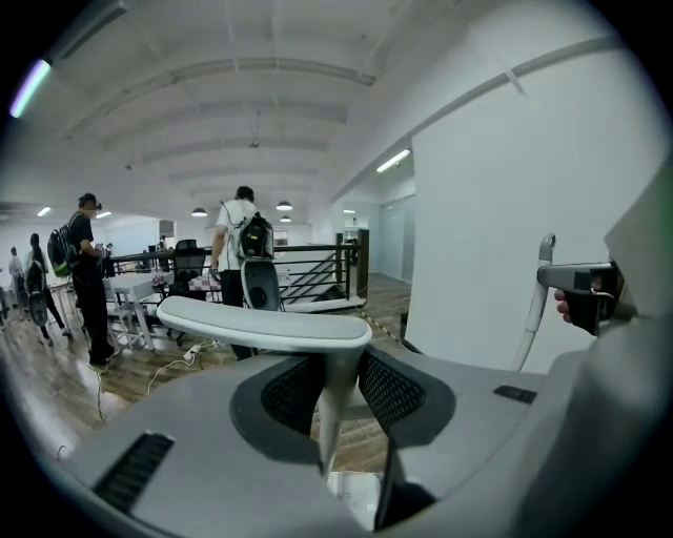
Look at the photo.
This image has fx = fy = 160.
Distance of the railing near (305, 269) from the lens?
about 8.1 feet

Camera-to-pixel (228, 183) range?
about 13.6 feet

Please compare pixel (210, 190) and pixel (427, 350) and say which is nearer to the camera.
pixel (427, 350)

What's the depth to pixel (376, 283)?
about 12.7 feet

